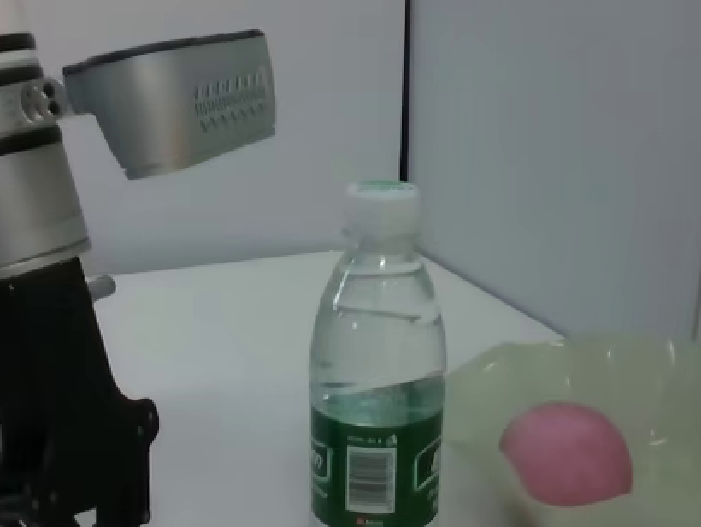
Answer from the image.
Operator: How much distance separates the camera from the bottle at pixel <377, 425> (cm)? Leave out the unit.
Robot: 43.7
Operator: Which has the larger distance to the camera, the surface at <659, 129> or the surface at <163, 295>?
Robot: surface at <163, 295>
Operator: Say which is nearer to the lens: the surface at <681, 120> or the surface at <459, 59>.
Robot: surface at <681, 120>
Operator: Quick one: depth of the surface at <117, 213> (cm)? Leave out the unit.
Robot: 90.9
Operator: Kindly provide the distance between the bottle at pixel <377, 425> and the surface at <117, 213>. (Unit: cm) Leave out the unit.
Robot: 53.1
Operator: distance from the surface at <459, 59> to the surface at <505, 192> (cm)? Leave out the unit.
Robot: 12.5
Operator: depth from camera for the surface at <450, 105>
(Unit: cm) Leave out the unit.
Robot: 89.6
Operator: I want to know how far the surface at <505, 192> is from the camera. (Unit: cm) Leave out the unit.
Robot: 83.2
